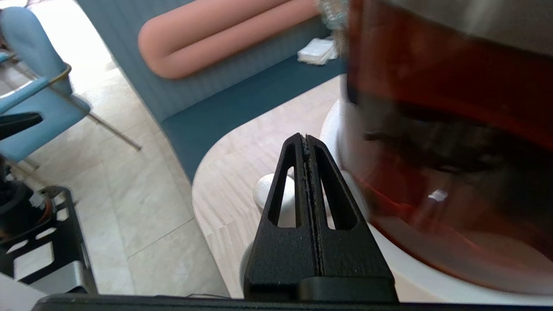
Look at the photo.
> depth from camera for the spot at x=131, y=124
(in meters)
1.94 m
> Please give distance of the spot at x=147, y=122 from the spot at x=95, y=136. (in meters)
0.38 m
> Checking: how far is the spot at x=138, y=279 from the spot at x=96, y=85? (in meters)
1.91 m
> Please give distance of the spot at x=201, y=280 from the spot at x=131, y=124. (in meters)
1.29 m
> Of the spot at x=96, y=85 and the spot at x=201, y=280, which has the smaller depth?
the spot at x=201, y=280
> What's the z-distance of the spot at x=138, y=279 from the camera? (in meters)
1.21 m
